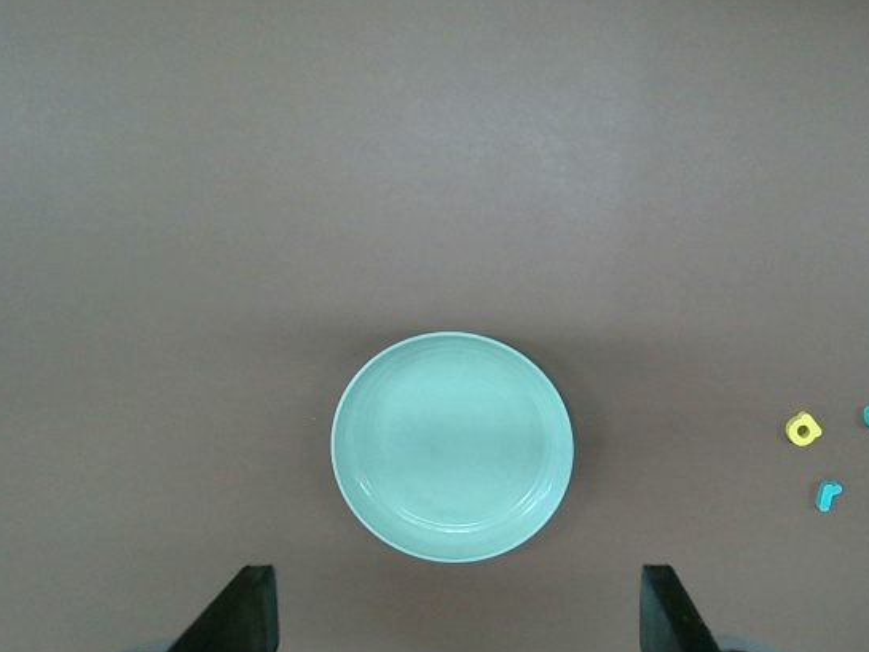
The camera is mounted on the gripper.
Q1. What lateral offset separates the green plate near <453, 447> from the gripper's fingertips in m?
A1. 0.029 left

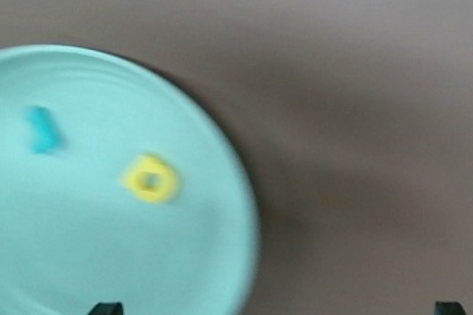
Q2. What lateral offset separates the green plate near <0, 230> from the gripper's fingertips in m?
A2. 0.177 left

